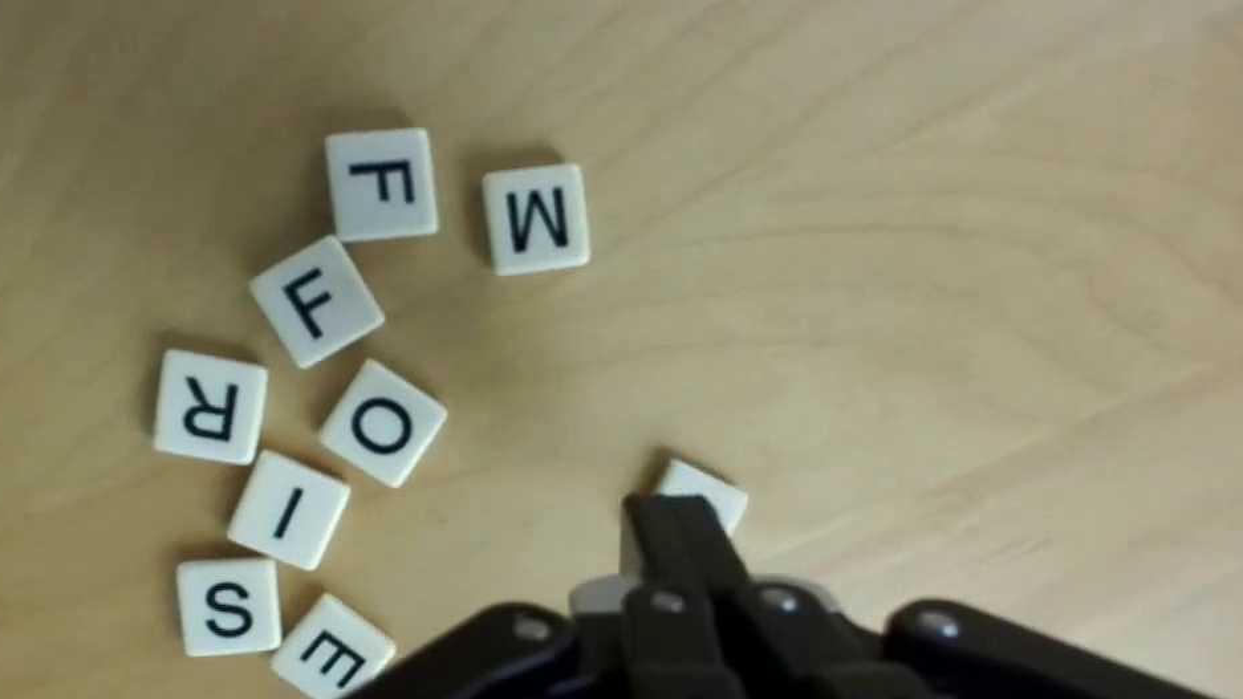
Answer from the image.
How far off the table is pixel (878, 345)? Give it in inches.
0.0
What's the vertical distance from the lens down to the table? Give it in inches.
7.4
